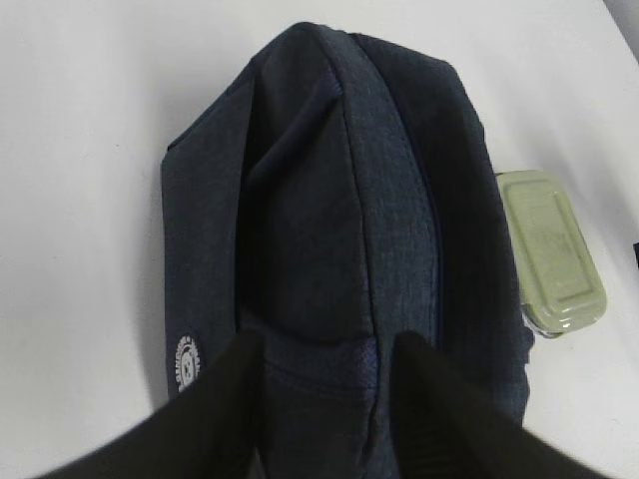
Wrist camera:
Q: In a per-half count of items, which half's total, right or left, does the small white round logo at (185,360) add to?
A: left
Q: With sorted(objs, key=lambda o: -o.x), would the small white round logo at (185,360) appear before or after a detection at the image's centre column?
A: after
